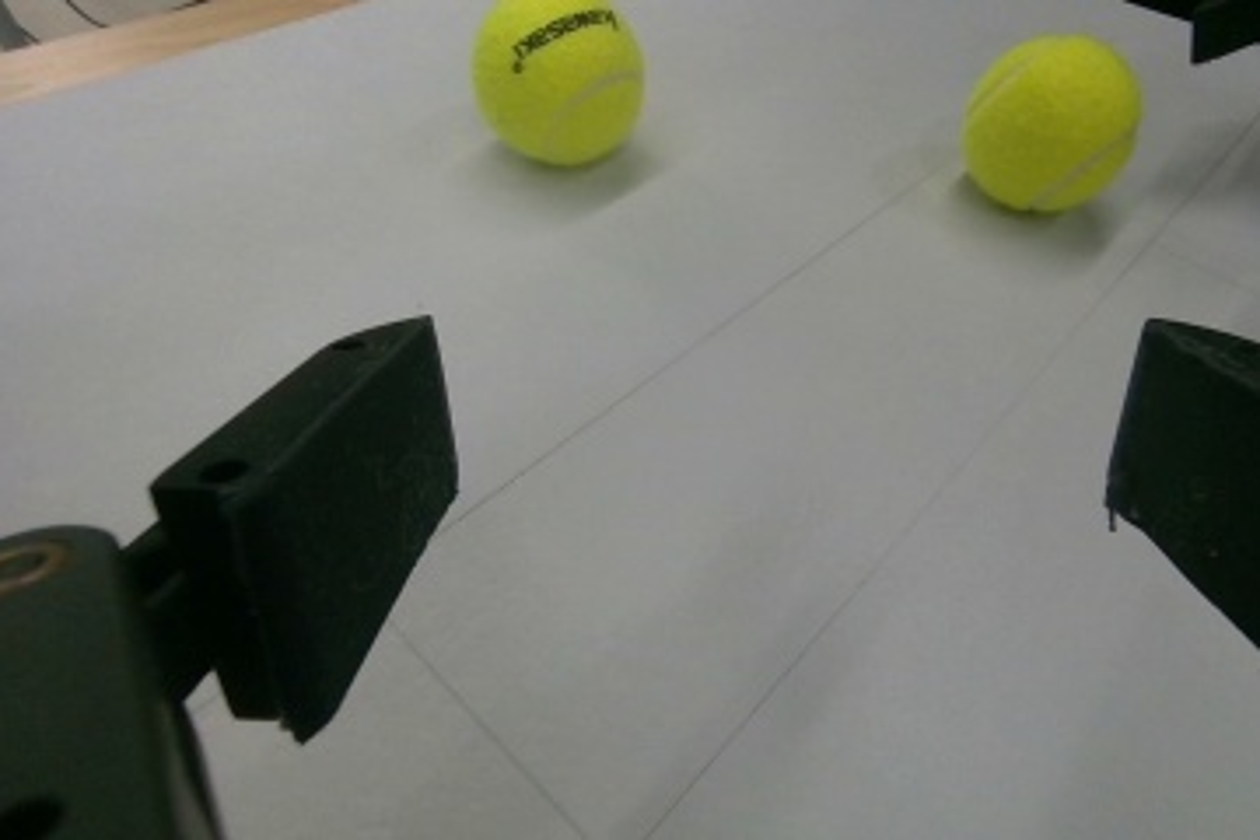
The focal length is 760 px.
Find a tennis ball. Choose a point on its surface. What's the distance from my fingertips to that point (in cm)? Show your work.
Where the fingertips would meet: at (768, 387), depth ≈ 10.8 cm
Tennis ball: at (1051, 120), depth ≈ 27.7 cm
Forward = object depth - fingertip depth = 27.7 - 10.8 = 16.9 cm
Right of the fingertips ≈ 11.1 cm
Down from the fingertips ≈ -10.5 cm
Straight-line distance = sqrt(forward^2 + right^2 + down^2) = sqrt(16.9^2 + 11.1^2 + (-10.5)^2) = 22.8 cm
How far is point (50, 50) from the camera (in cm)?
38.4
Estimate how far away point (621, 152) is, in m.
0.326
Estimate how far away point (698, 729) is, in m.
0.174
